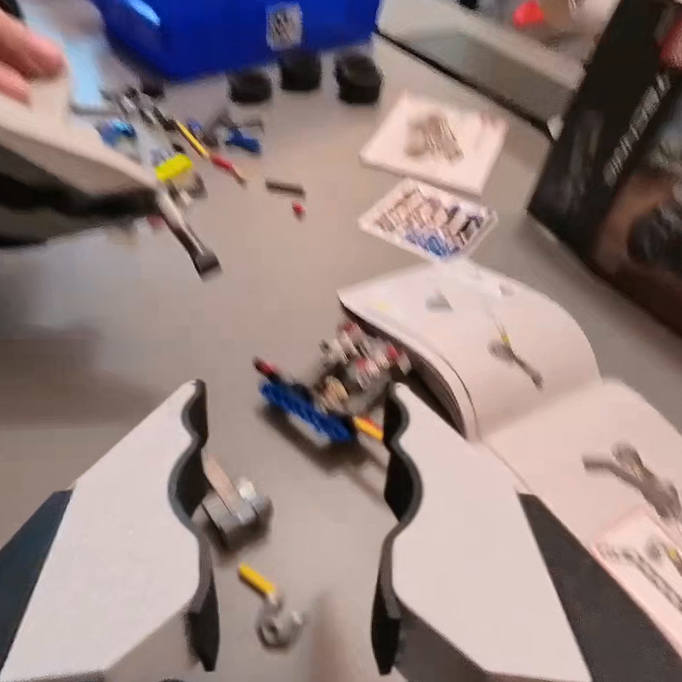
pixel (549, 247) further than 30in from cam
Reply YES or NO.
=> NO
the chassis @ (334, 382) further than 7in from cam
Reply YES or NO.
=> YES
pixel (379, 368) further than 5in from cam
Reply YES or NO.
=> YES
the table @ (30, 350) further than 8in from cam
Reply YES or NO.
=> YES
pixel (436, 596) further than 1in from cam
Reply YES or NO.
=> YES
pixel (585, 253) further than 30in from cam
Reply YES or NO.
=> NO
